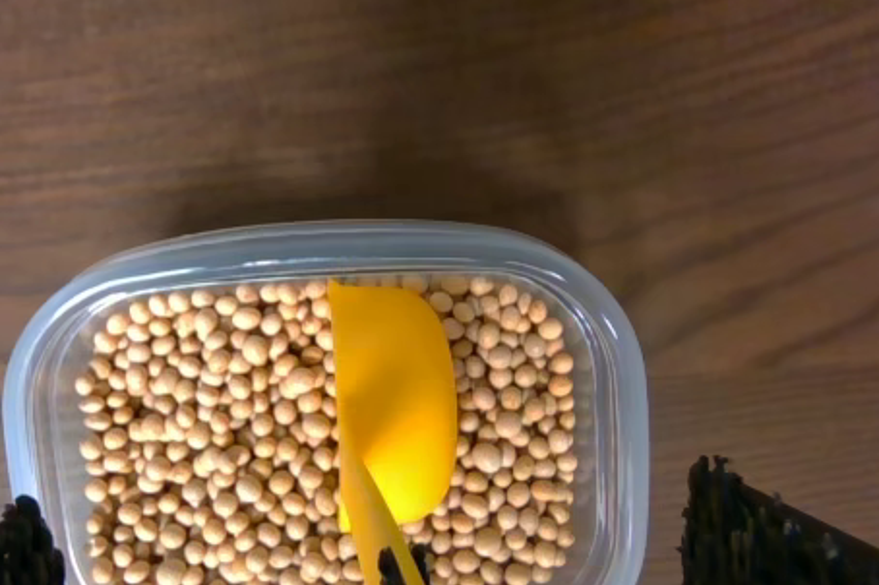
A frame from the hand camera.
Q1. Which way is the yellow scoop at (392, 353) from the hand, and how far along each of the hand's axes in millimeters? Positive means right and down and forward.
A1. [+10, -1, +64]

